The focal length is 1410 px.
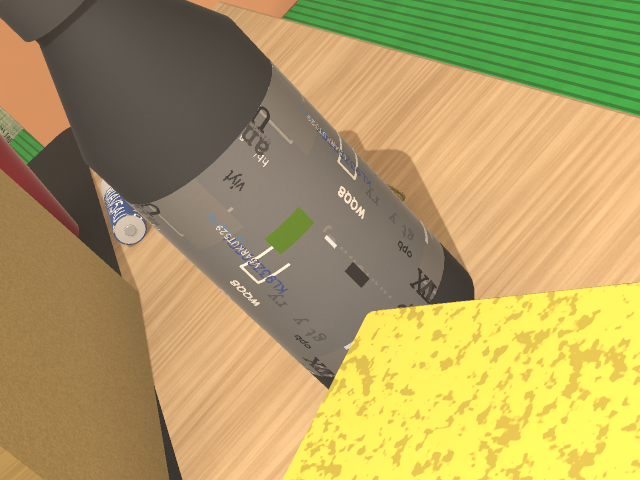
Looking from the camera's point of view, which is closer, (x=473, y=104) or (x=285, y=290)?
(x=285, y=290)

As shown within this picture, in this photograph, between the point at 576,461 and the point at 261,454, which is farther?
the point at 261,454

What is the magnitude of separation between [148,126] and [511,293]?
11.6 cm

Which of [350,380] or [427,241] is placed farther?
[427,241]

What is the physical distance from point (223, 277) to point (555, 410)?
0.380 ft

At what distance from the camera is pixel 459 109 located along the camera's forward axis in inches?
19.19

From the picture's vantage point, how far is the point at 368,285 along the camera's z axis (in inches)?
14.99

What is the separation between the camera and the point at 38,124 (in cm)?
260.6

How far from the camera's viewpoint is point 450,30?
2227 mm

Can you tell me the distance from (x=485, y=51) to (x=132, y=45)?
1794mm

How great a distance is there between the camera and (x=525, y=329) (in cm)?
32.1

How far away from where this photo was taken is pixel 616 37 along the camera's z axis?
188.2 centimetres

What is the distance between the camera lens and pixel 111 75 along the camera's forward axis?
0.348 metres

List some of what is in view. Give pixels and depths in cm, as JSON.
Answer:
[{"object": "battery", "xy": [123, 217], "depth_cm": 58.8}]

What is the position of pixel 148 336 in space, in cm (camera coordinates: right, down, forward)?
(-6.4, 3.6, 53.0)

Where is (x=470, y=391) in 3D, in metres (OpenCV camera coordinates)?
(0.034, 0.034, 0.319)

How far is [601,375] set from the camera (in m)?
0.294

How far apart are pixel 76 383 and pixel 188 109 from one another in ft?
0.425
